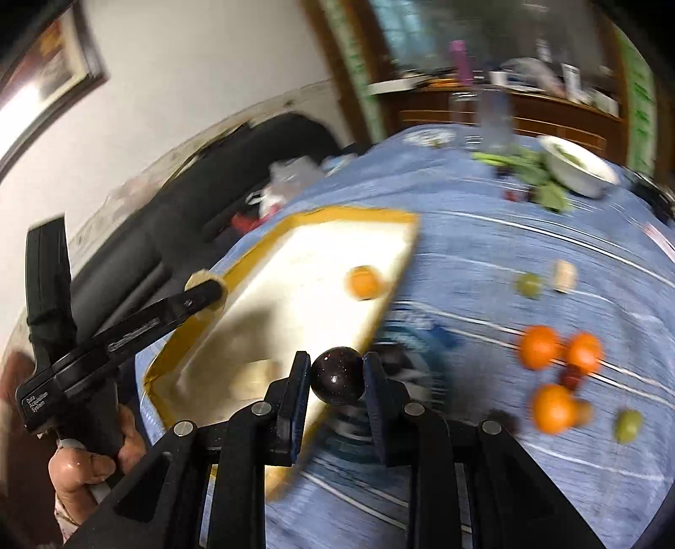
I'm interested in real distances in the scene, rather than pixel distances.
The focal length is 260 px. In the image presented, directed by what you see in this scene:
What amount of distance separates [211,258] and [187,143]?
61.5cm

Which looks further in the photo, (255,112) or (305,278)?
(255,112)

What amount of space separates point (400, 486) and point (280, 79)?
5.588 feet

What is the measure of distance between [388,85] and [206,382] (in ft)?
4.282

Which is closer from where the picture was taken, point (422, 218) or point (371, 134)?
point (422, 218)

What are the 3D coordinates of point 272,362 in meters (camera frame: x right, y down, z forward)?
(-0.053, 0.063, 0.219)

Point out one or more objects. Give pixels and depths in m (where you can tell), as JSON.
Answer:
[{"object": "wooden cabinet", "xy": [550, 120]}, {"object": "blue tablecloth", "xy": [486, 254], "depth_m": 0.238}, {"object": "dark round plum", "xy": [337, 374], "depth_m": 0.113}, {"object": "white bowl", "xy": [577, 164]}]

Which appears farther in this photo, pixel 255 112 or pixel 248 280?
pixel 255 112

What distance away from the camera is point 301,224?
35.1 cm

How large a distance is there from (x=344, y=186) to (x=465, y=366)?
350mm

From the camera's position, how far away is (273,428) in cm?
7.2

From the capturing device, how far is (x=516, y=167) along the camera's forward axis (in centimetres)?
32.1

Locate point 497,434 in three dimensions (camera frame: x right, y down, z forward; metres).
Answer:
(0.051, 0.044, 0.059)

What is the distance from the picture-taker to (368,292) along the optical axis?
236 millimetres

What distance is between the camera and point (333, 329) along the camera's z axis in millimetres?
238

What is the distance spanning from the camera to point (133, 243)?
753mm

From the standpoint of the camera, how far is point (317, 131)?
1.170 meters

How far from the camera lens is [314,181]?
0.766 metres
